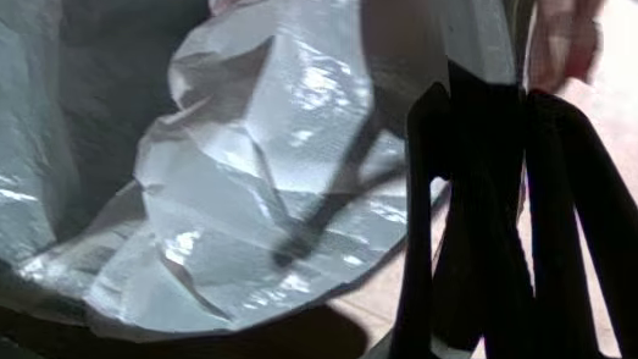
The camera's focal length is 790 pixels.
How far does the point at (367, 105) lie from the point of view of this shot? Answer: It's about 17.8 cm away.
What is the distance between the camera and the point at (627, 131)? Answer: Somewhere near 45.6 cm.
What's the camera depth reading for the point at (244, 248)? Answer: Maybe 21.3 cm.
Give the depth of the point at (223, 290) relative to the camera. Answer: Estimated at 21.8 cm.
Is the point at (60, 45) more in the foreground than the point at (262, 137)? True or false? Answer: false
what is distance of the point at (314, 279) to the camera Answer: The camera is 20.6 cm from the point at (314, 279).
